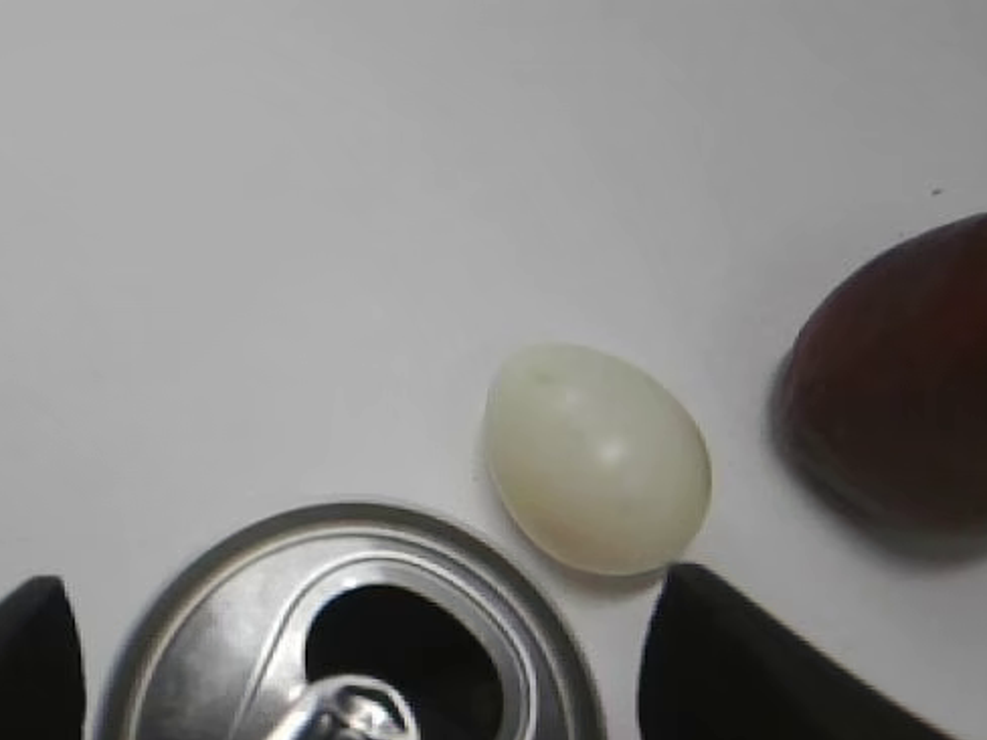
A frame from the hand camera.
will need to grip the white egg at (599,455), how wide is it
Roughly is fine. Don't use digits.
Two inches
